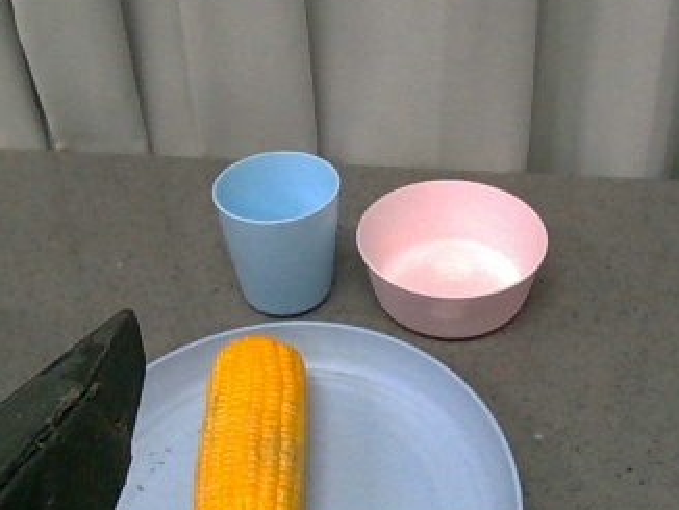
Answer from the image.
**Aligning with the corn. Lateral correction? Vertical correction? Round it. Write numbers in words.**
three inches left / nine inches down

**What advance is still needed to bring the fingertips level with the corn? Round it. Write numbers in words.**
seven inches

